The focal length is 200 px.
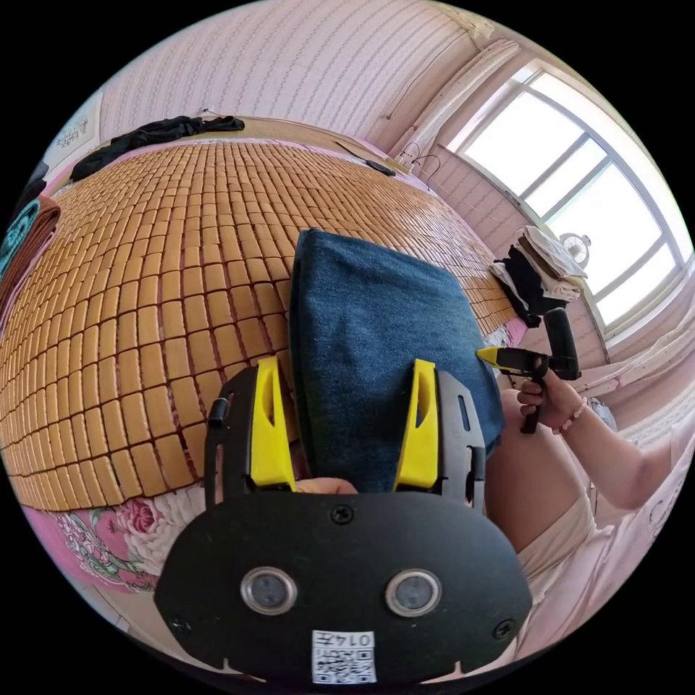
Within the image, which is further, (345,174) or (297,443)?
(345,174)

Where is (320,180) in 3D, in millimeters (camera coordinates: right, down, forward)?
(-78, -466, 428)

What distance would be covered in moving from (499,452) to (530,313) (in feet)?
2.161

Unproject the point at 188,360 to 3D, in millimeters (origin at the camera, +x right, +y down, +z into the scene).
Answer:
(-147, 6, 152)

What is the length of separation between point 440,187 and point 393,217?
1.745 m

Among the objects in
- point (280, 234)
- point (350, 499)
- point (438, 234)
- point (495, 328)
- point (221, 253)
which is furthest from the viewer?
point (438, 234)

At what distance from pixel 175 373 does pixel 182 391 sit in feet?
0.058

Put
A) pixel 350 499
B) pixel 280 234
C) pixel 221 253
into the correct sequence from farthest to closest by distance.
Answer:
pixel 280 234 → pixel 221 253 → pixel 350 499

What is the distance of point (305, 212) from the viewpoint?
1.089 ft

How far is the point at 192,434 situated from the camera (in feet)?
0.428

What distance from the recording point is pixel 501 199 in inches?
44.61

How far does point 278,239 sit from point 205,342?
187mm

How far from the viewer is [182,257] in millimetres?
184

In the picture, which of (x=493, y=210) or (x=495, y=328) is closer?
(x=495, y=328)

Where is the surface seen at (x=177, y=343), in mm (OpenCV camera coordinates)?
(-162, -10, 151)

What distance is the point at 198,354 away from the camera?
0.158 m

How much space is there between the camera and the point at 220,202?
252 mm

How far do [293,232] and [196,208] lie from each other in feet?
0.584

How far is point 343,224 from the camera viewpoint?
0.363 m

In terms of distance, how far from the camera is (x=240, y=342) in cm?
18.1

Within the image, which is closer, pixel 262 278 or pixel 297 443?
pixel 297 443

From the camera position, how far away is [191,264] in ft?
0.607

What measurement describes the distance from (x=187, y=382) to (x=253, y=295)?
4.49 inches
